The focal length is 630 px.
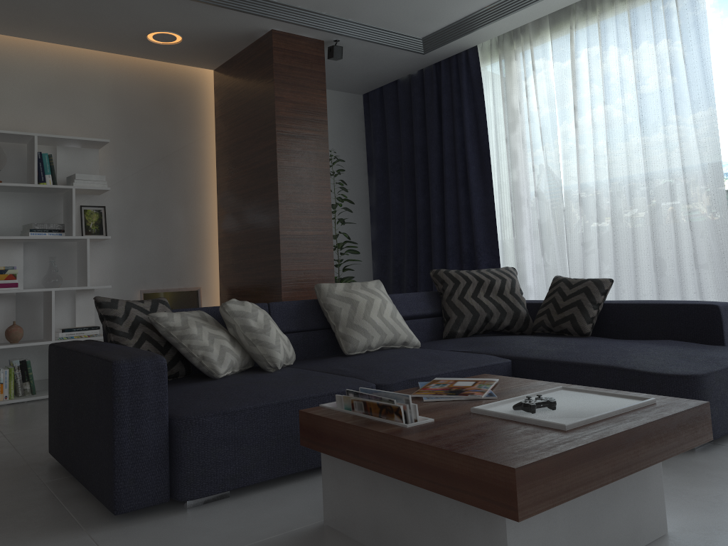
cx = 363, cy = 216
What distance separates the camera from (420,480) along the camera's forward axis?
1.42 meters

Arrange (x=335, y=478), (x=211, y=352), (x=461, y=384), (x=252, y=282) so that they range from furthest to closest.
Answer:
(x=252, y=282), (x=211, y=352), (x=461, y=384), (x=335, y=478)

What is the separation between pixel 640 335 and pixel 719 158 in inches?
46.9

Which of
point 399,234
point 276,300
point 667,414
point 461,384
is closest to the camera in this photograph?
point 667,414

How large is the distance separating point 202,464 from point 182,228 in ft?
11.2

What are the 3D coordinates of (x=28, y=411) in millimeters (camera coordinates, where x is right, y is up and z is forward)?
(-2057, -1190, 3845)

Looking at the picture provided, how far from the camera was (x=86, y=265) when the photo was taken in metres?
4.48

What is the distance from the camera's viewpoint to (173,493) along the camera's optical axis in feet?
6.62

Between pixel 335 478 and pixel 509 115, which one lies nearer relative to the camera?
pixel 335 478

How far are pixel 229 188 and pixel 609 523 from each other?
408cm

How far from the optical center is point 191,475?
2.01 metres

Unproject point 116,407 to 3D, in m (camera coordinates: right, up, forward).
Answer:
(-0.77, -0.59, 1.95)

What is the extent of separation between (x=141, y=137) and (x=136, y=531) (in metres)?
3.78

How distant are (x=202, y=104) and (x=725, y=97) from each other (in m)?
3.96

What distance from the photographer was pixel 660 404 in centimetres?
169

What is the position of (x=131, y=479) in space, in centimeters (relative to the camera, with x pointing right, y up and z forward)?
(-72, -81, 195)

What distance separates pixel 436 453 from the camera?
4.52 feet

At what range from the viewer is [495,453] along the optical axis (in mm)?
1311

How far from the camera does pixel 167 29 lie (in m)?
4.51

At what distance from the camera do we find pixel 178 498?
2002mm

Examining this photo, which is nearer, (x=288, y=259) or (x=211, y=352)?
(x=211, y=352)

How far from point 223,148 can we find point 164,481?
11.7 ft

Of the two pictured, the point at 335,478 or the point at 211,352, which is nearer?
the point at 335,478
